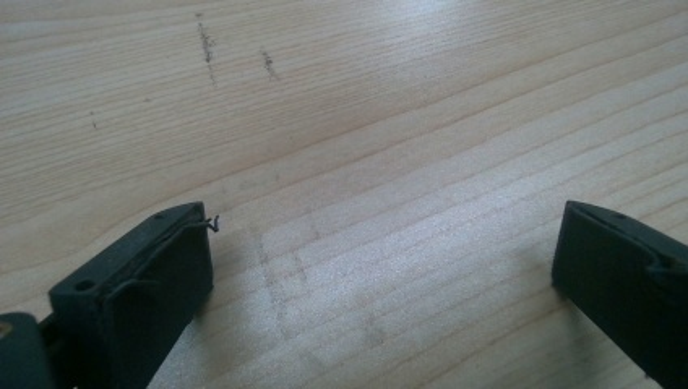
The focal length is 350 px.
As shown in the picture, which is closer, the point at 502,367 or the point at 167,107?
the point at 502,367

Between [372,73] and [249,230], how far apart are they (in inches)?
2.87

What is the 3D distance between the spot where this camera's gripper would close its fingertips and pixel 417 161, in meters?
0.023

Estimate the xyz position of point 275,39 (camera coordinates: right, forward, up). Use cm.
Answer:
(-2.7, 13.9, 6.1)

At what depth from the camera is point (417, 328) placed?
0.092 metres

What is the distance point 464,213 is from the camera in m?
0.106

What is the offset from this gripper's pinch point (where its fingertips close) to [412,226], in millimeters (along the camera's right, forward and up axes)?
(11, -10, -2)

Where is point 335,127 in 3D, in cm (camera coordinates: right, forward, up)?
(-0.3, 12.0, 2.3)

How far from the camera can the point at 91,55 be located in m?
0.135

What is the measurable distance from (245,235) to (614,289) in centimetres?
8.9

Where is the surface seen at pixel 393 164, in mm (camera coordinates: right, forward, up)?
(16, 113, 10)

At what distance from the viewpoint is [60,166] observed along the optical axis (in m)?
0.114

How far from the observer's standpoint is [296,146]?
0.116 meters

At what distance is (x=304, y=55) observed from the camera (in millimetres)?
135

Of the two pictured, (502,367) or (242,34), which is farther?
(242,34)

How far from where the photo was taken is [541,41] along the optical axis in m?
0.138

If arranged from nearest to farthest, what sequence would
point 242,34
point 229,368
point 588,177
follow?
point 229,368 → point 588,177 → point 242,34

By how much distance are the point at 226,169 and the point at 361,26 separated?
8.0 cm

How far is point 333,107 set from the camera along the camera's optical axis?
123 mm

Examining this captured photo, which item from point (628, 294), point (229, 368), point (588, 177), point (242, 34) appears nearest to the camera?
point (628, 294)

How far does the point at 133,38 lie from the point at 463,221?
14.3 centimetres

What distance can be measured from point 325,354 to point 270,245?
0.033m

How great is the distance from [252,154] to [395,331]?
0.227ft

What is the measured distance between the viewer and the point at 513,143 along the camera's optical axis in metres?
0.117

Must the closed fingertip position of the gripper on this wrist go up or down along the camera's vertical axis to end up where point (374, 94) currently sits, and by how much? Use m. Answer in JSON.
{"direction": "up", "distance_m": 0.043}

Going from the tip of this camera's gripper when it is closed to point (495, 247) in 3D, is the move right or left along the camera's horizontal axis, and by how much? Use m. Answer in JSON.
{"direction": "right", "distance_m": 0.034}

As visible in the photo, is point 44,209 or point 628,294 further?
point 44,209
